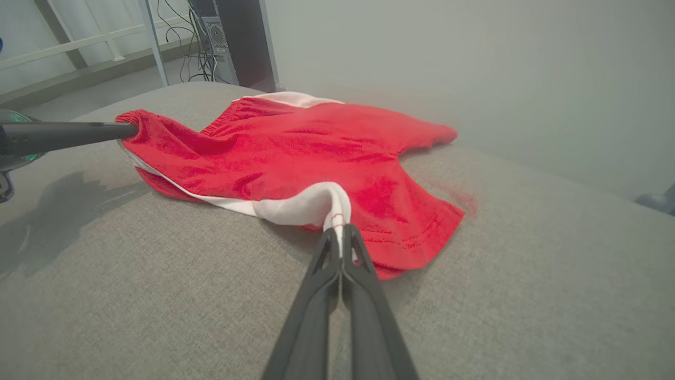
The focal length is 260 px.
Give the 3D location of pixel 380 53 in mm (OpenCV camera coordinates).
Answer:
(101, -370, 598)

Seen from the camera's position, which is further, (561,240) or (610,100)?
(610,100)

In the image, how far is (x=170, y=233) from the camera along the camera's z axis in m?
0.233

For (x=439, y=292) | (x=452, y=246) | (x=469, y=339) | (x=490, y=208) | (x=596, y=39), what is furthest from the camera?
(x=596, y=39)

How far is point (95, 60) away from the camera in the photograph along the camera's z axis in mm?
1693

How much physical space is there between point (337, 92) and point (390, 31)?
22.5 cm

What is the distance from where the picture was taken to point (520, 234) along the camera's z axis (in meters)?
0.219

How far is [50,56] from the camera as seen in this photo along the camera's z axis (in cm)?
149.7

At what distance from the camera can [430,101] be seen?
0.594m

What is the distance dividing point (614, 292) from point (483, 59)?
0.469m

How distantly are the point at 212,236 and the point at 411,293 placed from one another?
170 mm

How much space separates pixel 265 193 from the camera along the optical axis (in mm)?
234

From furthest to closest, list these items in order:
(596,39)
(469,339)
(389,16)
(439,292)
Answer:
(389,16), (596,39), (439,292), (469,339)

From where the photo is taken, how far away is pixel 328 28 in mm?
639

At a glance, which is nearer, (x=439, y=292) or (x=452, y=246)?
(x=439, y=292)

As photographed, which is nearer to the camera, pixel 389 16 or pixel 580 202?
pixel 580 202

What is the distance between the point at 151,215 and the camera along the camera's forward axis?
24.9 centimetres

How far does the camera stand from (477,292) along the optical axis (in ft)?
0.594

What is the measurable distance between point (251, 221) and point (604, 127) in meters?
0.596

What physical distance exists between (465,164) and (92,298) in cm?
37.3

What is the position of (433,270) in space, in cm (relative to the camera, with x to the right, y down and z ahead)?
(7.2, 4.4, 19.4)

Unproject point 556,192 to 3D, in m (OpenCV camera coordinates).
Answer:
(0.226, -0.020, 0.262)

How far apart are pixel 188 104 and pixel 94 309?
38.9 cm
